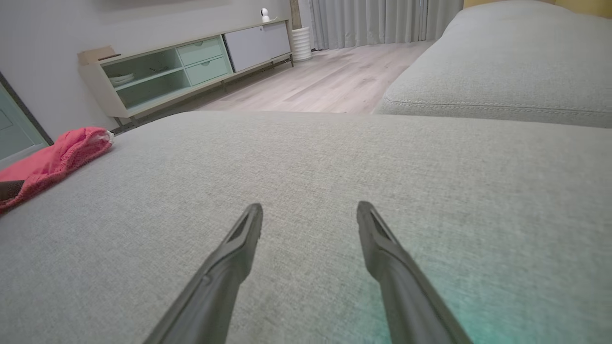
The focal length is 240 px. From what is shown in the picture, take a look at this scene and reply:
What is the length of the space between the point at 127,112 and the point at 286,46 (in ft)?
6.027

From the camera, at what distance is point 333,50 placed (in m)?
3.331

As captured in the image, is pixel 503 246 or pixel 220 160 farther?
pixel 220 160

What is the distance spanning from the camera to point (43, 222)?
212mm

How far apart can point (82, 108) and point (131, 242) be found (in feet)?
7.040

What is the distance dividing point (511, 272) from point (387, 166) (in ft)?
0.312

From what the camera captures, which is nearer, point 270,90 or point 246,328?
point 246,328

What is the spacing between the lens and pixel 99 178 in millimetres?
261

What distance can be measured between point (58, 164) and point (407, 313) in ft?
1.368

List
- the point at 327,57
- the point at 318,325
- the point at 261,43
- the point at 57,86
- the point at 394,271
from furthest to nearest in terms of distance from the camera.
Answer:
the point at 327,57
the point at 261,43
the point at 57,86
the point at 318,325
the point at 394,271

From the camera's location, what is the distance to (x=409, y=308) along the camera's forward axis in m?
0.061

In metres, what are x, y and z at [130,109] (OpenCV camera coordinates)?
(-1.237, -0.576, 1.619)

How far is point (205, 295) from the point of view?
0.210ft

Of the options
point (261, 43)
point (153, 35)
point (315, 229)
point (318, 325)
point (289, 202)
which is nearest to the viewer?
point (318, 325)

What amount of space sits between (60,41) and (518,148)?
7.688 feet

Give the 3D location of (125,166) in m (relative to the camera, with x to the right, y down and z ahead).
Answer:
(-0.215, -0.030, 0.274)

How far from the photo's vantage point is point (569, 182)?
0.420 feet

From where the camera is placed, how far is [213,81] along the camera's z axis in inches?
80.32

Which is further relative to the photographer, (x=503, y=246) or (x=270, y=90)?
(x=270, y=90)

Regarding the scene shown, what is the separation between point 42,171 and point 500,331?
1.471 feet

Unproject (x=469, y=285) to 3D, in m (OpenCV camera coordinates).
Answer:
(0.065, 0.038, 0.093)

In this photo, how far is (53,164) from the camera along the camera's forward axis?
28.5 centimetres

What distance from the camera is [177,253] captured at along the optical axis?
14.0cm
